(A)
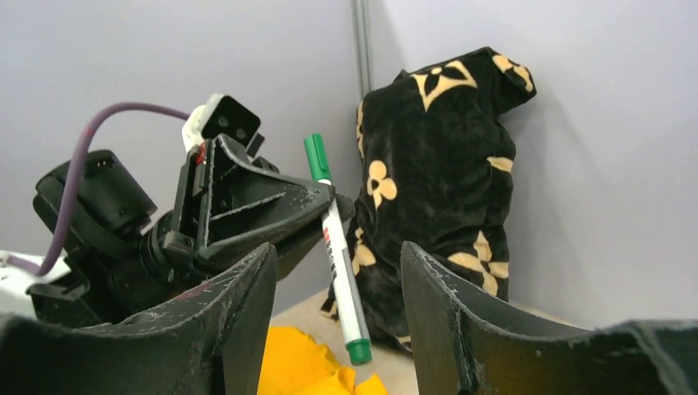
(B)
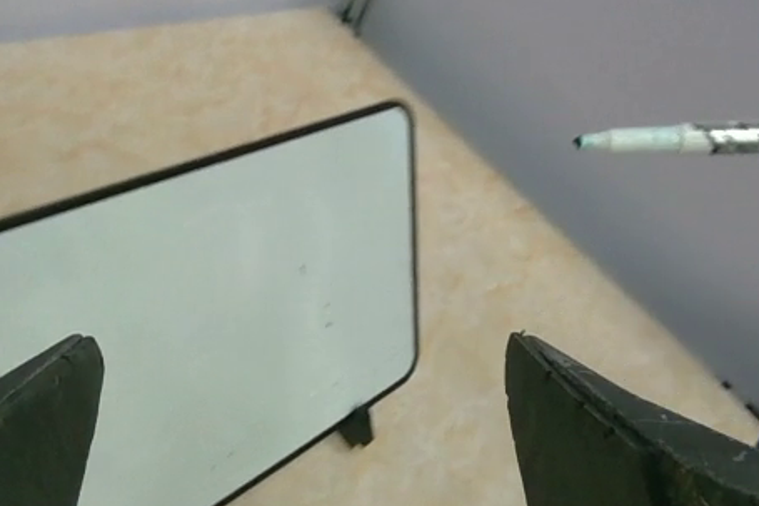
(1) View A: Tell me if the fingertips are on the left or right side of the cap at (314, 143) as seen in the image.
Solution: right
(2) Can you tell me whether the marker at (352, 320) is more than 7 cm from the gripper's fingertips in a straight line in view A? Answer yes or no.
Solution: no
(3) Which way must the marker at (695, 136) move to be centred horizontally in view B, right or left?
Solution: left
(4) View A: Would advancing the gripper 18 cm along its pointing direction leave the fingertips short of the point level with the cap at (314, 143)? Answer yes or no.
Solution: no
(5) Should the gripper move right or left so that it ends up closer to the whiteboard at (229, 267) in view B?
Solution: left
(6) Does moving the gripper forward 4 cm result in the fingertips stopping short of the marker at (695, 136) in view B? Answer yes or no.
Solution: yes
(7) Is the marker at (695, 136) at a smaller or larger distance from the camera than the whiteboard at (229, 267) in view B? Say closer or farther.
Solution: closer
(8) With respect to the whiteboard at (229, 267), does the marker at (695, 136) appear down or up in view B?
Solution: up
